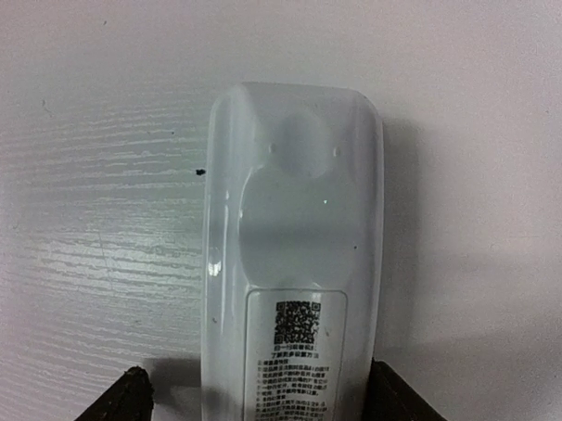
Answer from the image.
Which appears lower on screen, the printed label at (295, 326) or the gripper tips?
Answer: the gripper tips
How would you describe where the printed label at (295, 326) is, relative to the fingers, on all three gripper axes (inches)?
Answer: 0.4 inches right; 1.3 inches up; 0.2 inches back
